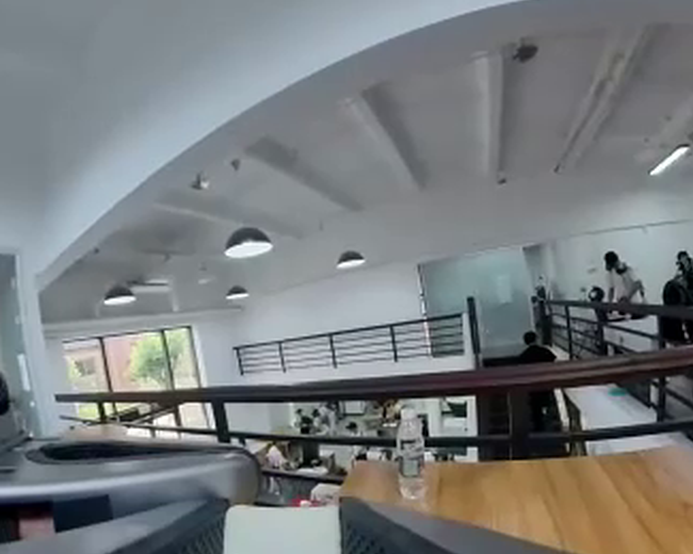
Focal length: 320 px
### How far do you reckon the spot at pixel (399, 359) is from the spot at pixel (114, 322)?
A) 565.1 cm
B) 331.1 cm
A) 565.1 cm

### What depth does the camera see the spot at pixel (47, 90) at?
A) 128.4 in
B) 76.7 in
B) 76.7 in

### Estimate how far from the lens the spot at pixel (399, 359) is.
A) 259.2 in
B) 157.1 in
A) 259.2 in

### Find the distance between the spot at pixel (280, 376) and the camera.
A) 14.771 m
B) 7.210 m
B) 7.210 m

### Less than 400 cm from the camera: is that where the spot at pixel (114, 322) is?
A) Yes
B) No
B) No

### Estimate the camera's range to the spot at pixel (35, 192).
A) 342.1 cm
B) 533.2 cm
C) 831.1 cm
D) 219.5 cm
D) 219.5 cm

